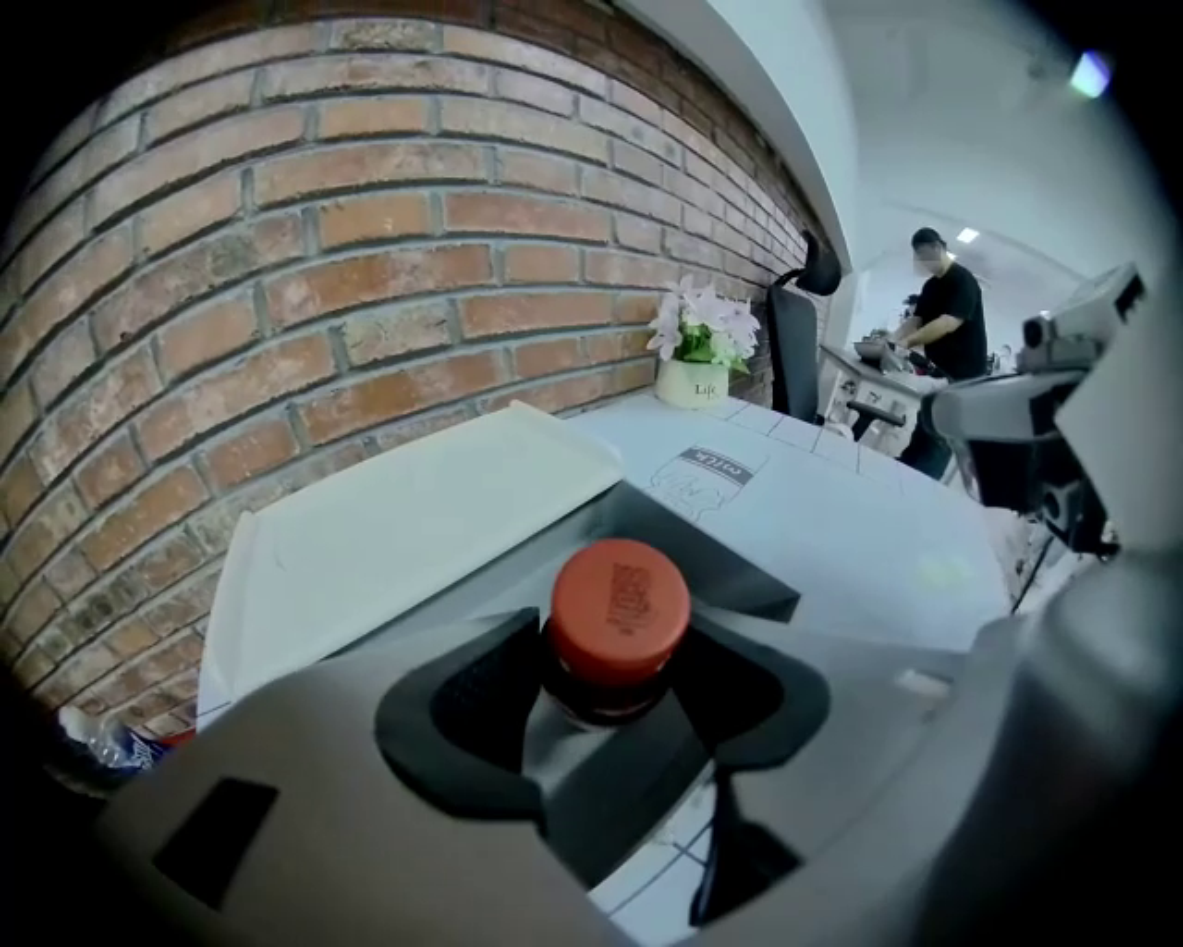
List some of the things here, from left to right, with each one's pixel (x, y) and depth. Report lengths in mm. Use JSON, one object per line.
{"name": "white flower pot", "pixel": [692, 385], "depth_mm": 422}
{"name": "black office chair", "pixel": [792, 319], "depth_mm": 690}

